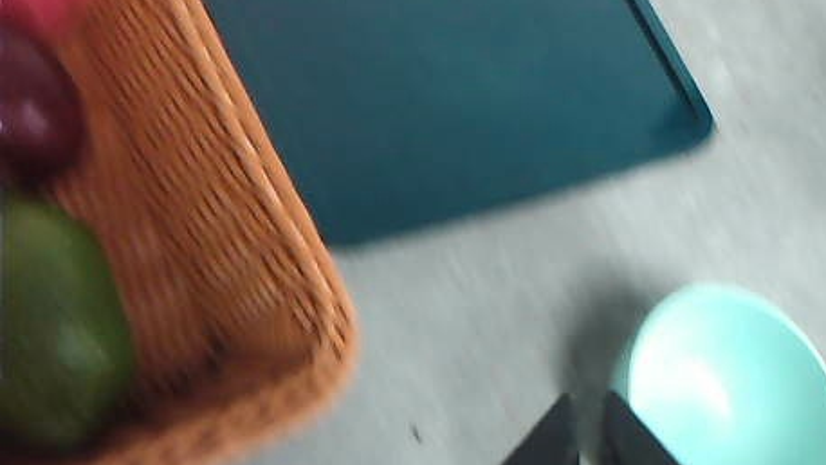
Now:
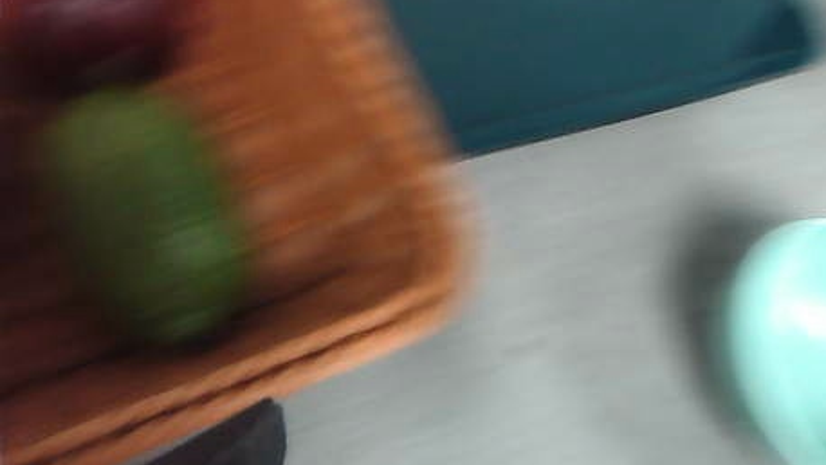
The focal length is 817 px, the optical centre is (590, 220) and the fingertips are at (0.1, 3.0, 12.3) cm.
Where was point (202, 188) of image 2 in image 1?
[99, 289]
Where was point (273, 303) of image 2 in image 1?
[154, 399]
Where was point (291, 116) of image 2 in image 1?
[184, 217]
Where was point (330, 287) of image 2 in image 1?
[215, 381]
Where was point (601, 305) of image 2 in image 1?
[497, 384]
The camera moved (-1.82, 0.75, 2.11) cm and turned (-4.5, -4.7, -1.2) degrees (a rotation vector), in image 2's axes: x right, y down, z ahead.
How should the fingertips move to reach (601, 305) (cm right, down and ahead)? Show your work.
Same point in image 1: (497, 384)
Lens distortion: small
Without the rotation = (497, 384) rotated by (4.5, 4.7, 1.2) degrees = (562, 316)
Parallax in x = 562 - 601 = -39 px
Pixels from centre = 562 - 590 = -28 px
Depth = (focal length * move right - pixels from centre * move ahead) / parallax = (817 * (-1.82) - (-28) * 2.11) / (-39) = (-1486.94 - (-59.08)) / (-39) = -1427.86 / (-39) = 36.6 cm
Right of the camera = (x - centre x) * depth / focal length = (601 - 590) * 36.6 / 817 = 0.5 cm
Down from the camera = (y - centre y) * depth / focal length = (305 - 220) * 36.6 / 817 = 3.8 cm
Offset = (right, down, depth) - fingertips = (0.5, 3.8, 36.6) - (0.1, 3.0, 12.3) = (0.4, 0.8, 24.3) cm
Would closing now pinch that exact spot? no
